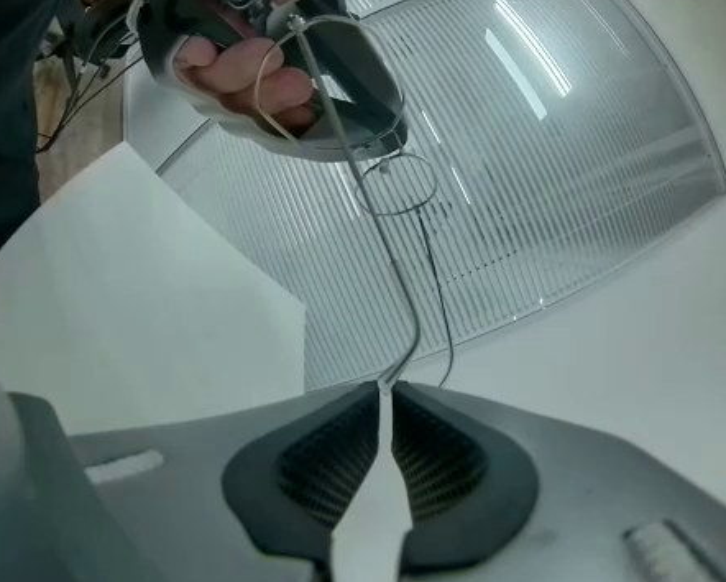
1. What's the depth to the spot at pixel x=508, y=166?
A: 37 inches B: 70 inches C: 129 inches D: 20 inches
D
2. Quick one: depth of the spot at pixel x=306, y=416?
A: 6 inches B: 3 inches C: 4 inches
B
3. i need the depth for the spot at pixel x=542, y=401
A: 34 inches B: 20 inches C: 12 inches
B
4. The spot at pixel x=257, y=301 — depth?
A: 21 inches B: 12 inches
A
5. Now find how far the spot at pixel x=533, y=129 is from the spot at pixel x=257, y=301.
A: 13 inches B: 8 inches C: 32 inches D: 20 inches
C
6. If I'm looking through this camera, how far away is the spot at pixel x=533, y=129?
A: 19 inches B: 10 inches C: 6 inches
A
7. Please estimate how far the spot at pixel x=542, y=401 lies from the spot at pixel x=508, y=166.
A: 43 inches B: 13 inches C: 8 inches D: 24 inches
D
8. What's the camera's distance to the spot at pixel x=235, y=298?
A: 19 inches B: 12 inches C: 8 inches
A
